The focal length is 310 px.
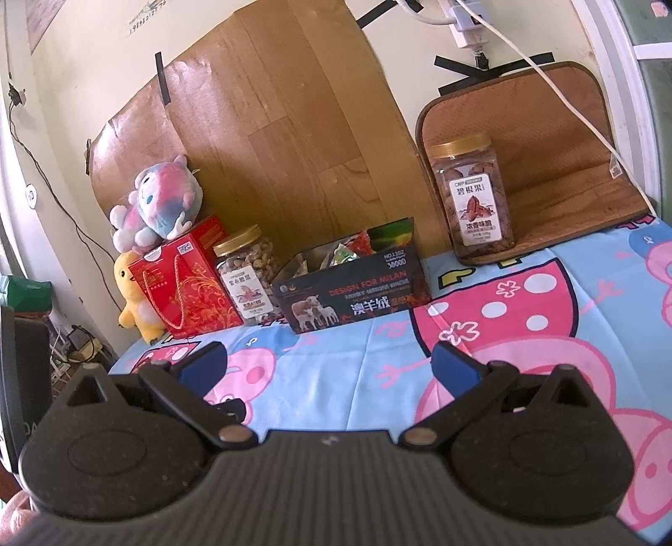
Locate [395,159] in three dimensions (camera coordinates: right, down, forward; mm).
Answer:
(109, -184, 489)

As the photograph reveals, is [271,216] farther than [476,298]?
Yes

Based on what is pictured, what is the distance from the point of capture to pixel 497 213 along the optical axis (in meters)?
0.372

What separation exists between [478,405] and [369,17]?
1.782ft

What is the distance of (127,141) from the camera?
1.874ft

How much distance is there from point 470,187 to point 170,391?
40.4cm

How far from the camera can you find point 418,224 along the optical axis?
1.728ft

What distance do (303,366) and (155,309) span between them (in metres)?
0.405

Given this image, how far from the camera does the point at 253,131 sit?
51.3 centimetres

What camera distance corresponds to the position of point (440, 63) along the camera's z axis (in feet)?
1.291

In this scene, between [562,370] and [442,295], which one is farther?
[442,295]

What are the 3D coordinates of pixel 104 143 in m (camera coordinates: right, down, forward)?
(-0.561, -0.316, 0.587)

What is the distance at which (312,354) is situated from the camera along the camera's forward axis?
14.81 inches

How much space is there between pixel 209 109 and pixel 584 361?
66.1 cm

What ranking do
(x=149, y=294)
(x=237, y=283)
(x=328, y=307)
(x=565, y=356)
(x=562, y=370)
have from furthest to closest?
(x=149, y=294) → (x=237, y=283) → (x=328, y=307) → (x=565, y=356) → (x=562, y=370)

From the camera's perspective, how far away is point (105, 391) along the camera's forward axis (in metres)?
0.061

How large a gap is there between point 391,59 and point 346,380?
1.539 feet

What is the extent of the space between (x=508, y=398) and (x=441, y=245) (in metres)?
0.464

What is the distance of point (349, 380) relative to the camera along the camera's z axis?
307 millimetres

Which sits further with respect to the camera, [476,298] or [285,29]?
[285,29]

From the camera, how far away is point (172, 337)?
2.027 feet

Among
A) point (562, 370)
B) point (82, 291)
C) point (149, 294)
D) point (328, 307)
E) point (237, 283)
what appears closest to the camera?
point (562, 370)

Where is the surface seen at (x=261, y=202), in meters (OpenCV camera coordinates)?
(-0.130, -0.130, 0.580)
